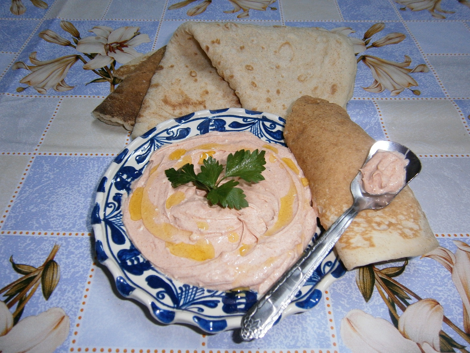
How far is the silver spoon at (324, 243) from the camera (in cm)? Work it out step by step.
Edge pixels: (409, 148), (241, 325)
True span across the line of sight ≈ 17.8 cm
Span in pixels = √((409 − 241)² + (325 − 148)²) = 244 px
Focal length ≈ 350 px
Depth = focal length × true span ÷ span in pixels = 350 × 17.8 ÷ 244 = 25.5 cm
